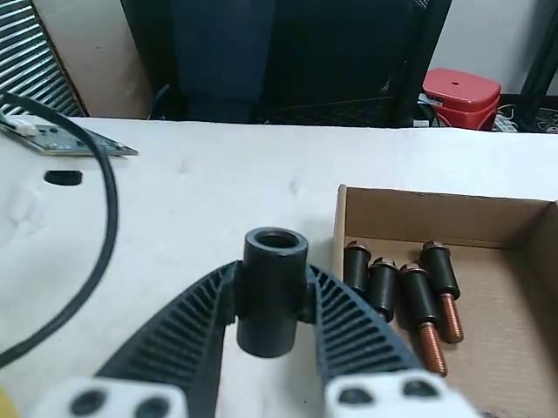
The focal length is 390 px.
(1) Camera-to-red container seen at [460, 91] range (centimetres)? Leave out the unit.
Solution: 128.0
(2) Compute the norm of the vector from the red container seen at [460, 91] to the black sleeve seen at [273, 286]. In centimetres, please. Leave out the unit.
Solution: 135.2
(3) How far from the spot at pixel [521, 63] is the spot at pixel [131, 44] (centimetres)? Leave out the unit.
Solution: 184.0
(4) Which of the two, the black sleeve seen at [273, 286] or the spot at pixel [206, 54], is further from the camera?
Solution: spot at pixel [206, 54]
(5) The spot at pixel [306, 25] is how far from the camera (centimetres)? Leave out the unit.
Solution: 54.0
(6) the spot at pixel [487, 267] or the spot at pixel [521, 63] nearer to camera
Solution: spot at pixel [487, 267]
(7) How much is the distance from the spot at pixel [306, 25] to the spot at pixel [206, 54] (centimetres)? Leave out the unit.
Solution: 15.8
